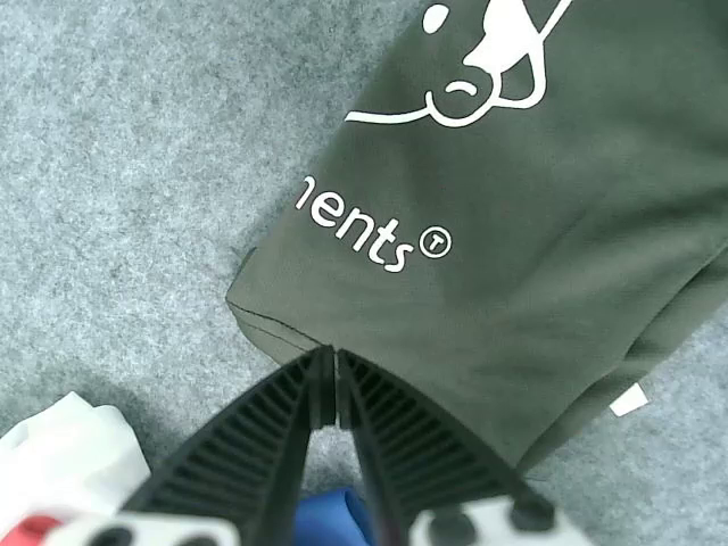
Q1. Distance of the spot at pixel column 206, row 453 from the lens? I need it in cm. Leave out the unit.
A1. 9.3

Q2. Distance of the spot at pixel column 639, row 262 from the lens? I need it in cm. Leave out the unit.
A2. 21.1

Q3. Distance of the spot at pixel column 250, row 438 from the lens? I need it in cm. Leave out the unit.
A3. 9.8

Q4. Distance of the spot at pixel column 493, row 443 from the lens? I need it in cm. Leave out the unit.
A4. 22.4

